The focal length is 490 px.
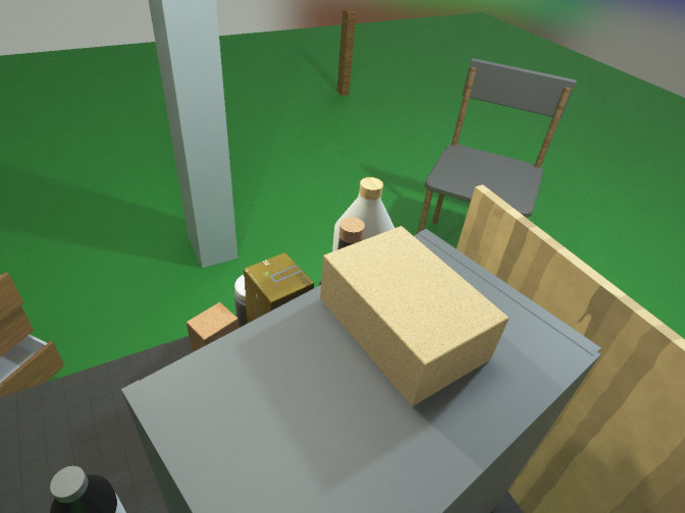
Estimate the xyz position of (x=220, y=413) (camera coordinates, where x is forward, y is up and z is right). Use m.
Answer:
(0.363, -0.118, -0.091)

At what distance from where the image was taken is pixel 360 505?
322 millimetres

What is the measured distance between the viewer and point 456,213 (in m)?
2.673

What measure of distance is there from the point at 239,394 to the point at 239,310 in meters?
0.414

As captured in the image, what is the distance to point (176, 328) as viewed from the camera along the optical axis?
1924 mm

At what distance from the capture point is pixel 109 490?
1.656ft

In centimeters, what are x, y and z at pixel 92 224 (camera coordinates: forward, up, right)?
(236.5, 15.7, -122.6)

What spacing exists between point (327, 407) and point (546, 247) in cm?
61.7

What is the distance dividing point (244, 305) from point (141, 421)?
1.357ft

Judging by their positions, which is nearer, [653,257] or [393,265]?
[393,265]

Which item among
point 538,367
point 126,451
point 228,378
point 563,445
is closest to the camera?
point 228,378

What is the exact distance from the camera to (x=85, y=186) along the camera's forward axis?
8.519ft

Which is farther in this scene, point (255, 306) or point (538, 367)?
point (255, 306)

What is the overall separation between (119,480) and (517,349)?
0.532 m

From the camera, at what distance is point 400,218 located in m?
2.598

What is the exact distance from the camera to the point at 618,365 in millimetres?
789

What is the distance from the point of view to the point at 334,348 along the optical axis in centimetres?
41.8
